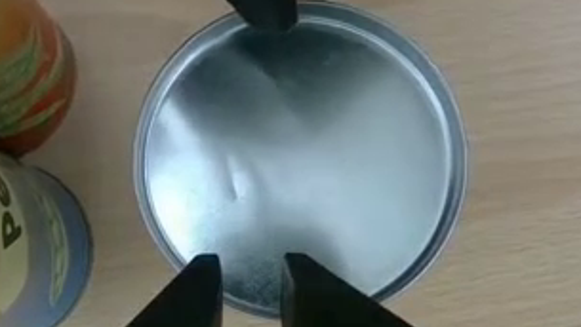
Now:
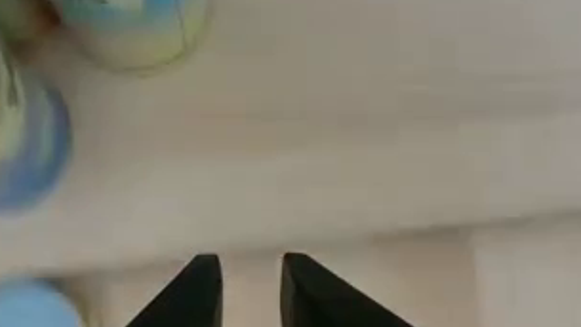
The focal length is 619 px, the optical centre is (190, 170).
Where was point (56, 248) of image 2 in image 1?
out of view
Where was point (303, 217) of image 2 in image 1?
out of view
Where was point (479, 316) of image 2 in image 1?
out of view
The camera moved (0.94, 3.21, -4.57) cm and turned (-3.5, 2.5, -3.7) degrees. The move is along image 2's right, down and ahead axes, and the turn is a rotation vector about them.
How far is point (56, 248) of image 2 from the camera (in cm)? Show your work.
Match in image 1: out of view, so can't triangulate
Estimated depth ≈ 26.6 cm
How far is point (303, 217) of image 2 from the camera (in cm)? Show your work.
Match in image 1: out of view, so can't triangulate
Estimated depth ≈ 26.2 cm
